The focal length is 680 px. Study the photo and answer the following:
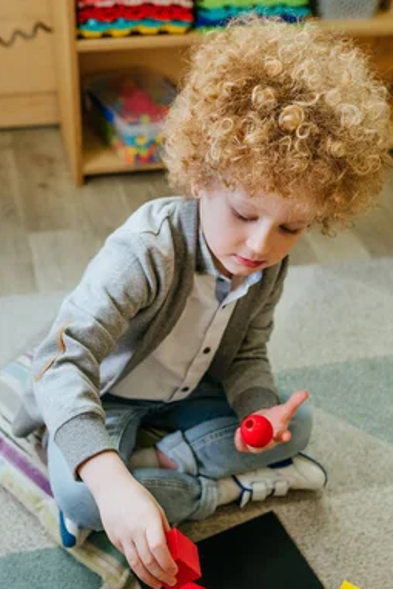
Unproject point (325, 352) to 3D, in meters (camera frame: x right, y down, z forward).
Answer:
(0.25, 0.11, 1.33)

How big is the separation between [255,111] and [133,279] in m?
0.24

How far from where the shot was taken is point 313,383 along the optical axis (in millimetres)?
1262

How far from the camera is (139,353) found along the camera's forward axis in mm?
904

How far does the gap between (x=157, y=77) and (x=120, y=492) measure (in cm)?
142

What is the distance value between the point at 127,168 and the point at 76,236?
0.28 m

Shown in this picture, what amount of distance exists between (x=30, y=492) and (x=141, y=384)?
234mm

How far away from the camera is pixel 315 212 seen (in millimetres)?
769

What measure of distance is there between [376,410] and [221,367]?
348 mm

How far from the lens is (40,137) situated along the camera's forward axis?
1.89 metres

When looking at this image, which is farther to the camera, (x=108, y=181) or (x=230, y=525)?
(x=108, y=181)

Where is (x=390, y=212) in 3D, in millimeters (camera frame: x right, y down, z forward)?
(493, -208, 1756)

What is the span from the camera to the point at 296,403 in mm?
814

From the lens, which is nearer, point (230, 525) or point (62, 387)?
point (62, 387)

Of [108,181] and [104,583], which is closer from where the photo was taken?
[104,583]

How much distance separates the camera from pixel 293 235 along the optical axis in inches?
30.7

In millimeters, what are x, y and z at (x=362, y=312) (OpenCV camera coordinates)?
(348, 38, 1434)

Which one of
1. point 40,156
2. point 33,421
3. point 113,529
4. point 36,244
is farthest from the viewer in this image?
point 40,156

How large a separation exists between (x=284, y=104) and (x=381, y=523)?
665 mm

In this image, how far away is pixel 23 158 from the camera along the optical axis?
1.81m

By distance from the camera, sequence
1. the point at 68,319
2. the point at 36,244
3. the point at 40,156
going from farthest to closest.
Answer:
the point at 40,156 > the point at 36,244 > the point at 68,319

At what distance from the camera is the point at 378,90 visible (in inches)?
32.2

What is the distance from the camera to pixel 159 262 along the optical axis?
83 centimetres
